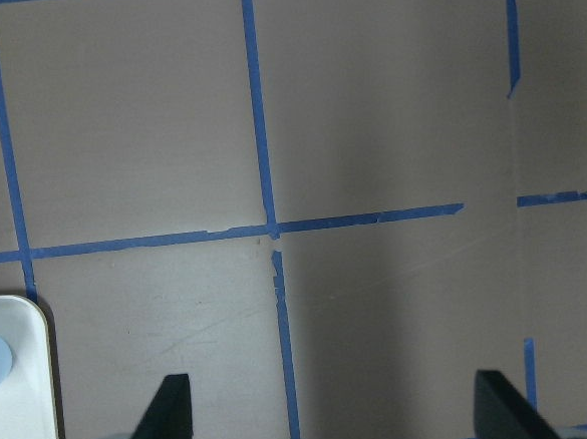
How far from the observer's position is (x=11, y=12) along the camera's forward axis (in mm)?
426

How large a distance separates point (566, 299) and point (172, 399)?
45.2 centimetres

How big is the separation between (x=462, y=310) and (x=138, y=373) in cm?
32.6

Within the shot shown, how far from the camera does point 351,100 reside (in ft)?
1.440

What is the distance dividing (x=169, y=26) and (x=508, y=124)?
1.091 feet

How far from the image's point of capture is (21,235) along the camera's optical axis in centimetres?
44.8

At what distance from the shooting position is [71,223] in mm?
447

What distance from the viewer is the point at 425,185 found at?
17.64 inches

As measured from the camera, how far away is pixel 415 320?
462 millimetres

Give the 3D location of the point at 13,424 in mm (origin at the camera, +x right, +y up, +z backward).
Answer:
(-279, -205, -464)

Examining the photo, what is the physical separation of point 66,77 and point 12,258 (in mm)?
181

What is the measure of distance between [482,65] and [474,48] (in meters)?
0.018

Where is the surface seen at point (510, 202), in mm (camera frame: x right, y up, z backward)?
(210, 16, -451)

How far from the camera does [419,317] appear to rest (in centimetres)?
46.1

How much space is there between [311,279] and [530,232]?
8.60 inches

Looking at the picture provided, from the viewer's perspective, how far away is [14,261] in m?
0.450

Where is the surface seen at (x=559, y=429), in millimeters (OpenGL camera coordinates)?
(272, -215, -475)

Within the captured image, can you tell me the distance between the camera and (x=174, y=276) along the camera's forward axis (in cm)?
45.4
